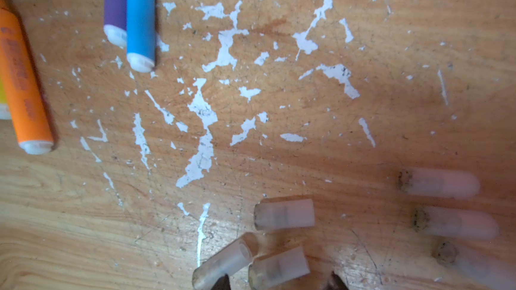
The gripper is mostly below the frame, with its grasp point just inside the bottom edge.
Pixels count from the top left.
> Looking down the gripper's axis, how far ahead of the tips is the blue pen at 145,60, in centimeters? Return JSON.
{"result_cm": 8.7}
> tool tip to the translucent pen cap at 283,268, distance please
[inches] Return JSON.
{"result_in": 1.2}
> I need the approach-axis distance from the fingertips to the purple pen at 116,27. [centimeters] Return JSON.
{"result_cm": 9.4}
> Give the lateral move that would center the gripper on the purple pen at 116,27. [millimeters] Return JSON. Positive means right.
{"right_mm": -103}
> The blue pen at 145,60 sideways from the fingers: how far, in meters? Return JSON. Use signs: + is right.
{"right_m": -0.085}
